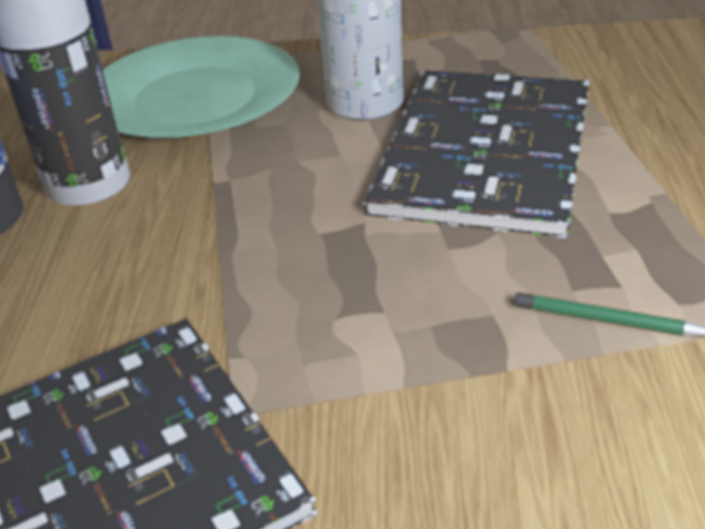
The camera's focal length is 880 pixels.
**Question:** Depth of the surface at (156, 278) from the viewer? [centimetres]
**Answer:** 55.7

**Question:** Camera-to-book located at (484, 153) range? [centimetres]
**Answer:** 62.5

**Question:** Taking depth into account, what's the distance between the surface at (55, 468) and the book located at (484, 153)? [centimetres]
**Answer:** 35.9

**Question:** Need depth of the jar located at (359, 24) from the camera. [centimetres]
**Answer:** 63.9

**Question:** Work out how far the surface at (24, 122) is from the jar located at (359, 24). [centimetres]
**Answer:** 24.5

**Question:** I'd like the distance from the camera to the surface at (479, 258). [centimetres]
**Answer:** 55.0

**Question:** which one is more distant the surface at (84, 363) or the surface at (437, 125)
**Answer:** surface at (437, 125)

